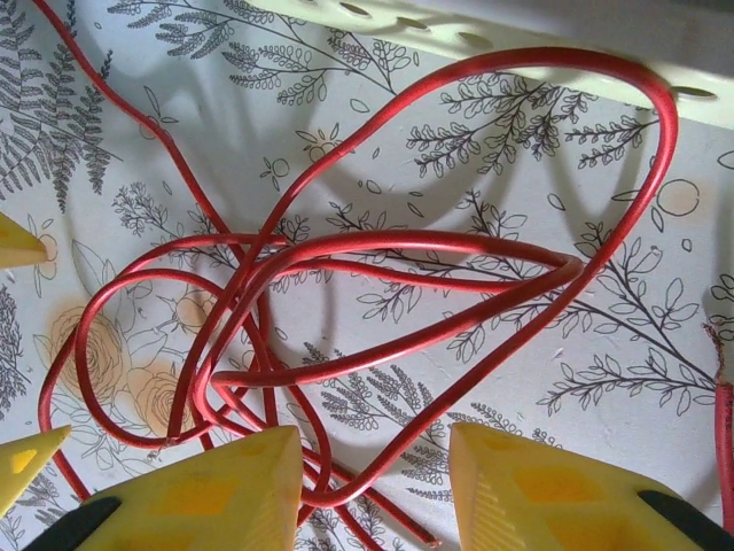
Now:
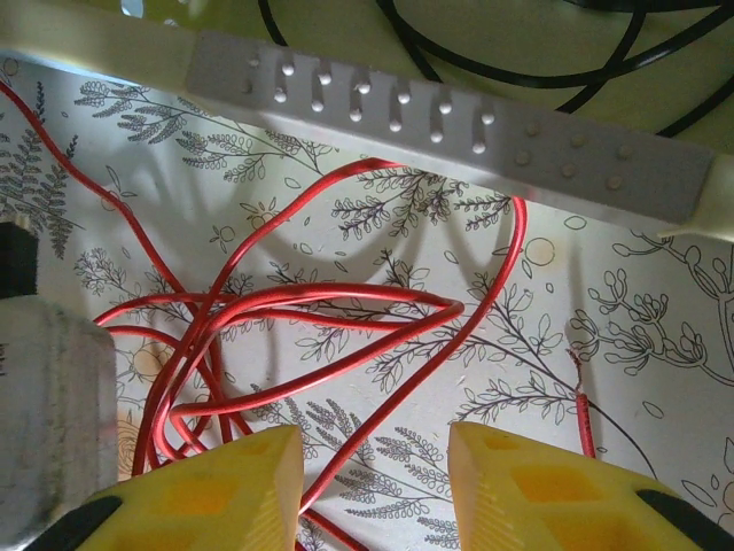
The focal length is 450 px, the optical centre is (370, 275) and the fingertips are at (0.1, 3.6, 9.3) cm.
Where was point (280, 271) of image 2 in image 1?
[341, 213]
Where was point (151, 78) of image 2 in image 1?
out of view
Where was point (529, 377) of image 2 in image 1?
[647, 355]
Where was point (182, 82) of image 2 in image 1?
out of view
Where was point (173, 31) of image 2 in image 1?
out of view
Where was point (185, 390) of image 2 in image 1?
[230, 347]
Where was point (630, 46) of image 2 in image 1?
out of view
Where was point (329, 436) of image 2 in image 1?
[392, 407]
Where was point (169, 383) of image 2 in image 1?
[209, 343]
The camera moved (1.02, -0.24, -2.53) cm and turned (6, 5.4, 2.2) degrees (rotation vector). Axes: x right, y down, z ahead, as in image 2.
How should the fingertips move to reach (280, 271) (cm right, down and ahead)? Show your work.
In image 1: (341, 213)
Lens distortion: small
Corrected for the turn = (341, 213) rotated by (-6, -5.4, -2.2) degrees = (297, 262)
Disparity in x = 297 - 280 = 17 px
Pixels from centre = 297 - 370 = -73 px
Depth = (focal length * move right - pixels from centre * move ahead) / disparity = (450 * 1.02 - (-73) * (-2.53)) / 17 = (459 - 184.69) / 17 = 274.31 / 17 = 16.1 cm
Right of the camera = (x - centre x) * depth / focal length = (280 - 370) * 16.1 / 450 = -3.2 cm
Down from the camera = (y - centre y) * depth / focal length = (271 - 275) * 16.1 / 450 = -0.1 cm
Offset = (right, down, depth) - fingertips = (-3.2, -0.1, 16.1) - (0.1, 3.6, 9.3) = (-3.3, -3.7, 6.8) cm
Between the fingers? no
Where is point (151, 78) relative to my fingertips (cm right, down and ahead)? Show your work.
In image 1: out of view, so can't triangulate
Depth: about 7.5 cm
Right of the camera = (x - centre x) * depth / focal length = (151 - 370) * 7.5 / 450 = -3.6 cm
Down from the camera = (y - centre y) * depth / focal length = (78 - 275) * 7.5 / 450 = -3.3 cm
Offset = (right, down, depth) - fingertips = (-3.6, -3.3, 7.5) - (0.1, 3.6, 9.3) = (-3.7, -6.9, -1.8) cm
Between the fingers? no
